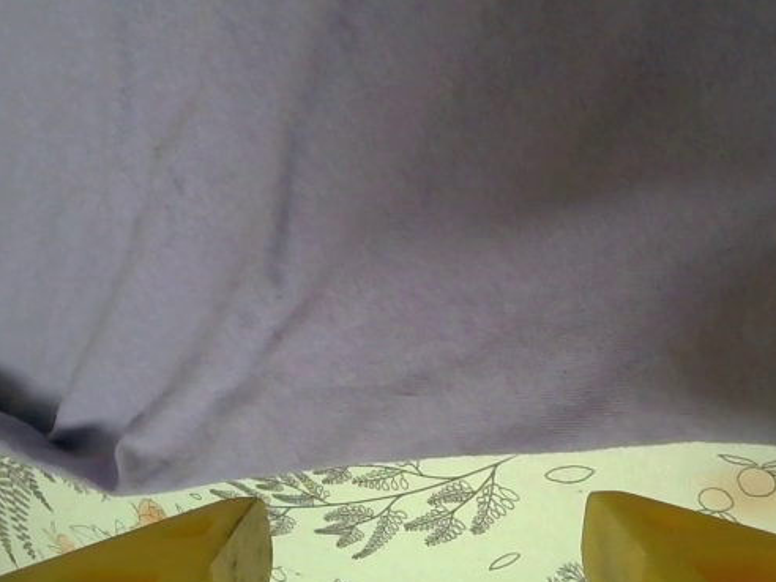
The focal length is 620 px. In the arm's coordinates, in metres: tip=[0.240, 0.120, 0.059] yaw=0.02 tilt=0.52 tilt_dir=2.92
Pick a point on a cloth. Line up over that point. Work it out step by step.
Cloth: pixel (283, 190)
Going straight down, the gripper lands at: (532, 388)
Gap right in the image ≈ -0.063 m
Gap up in the image ≈ 0.039 m
Image right, in the arm's axes = (cos(yaw), sin(yaw)) = (cos(0.02), sin(0.02)) = (1.000, 0.020)
Image up, in the arm's axes = (-sin(yaw), cos(yaw)) = (-0.020, 1.000)
Move = gap right · image right + gap up · image up = -0.063 · (1.000, 0.020) + 0.039 · (-0.020, 1.000) = (-0.064, 0.038) m
Target = tip + move = (0.240, 0.120) + (-0.064, 0.038) = (0.176, 0.158) m
Distance to move = √((-0.064)² + 0.038²) = 0.074 m
Lined up before the move (within 0.02 m)? 0.074 ≥ 0.02, so no
